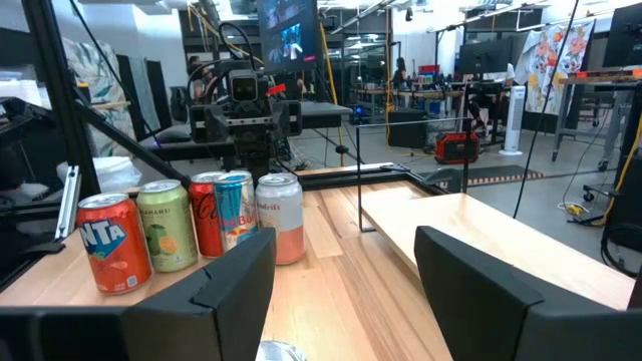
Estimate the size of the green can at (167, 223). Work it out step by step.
Real size ≈ 12.9 cm
Endpoints: (157, 180), (179, 269)
Apparent size = √((179 − 157)² + (269 − 180)²) = 92 px
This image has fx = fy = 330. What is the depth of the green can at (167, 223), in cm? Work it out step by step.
Depth = focal length × real size ÷ apparent size = 330 × 12.9 ÷ 92 = 46.3 cm
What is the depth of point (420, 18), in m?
5.054
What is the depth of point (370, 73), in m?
5.236
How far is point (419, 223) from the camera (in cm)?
47.8
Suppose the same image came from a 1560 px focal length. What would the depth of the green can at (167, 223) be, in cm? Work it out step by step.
Depth = focal length × real size ÷ apparent size = 1560 × 12.9 ÷ 92 = 218.7 cm
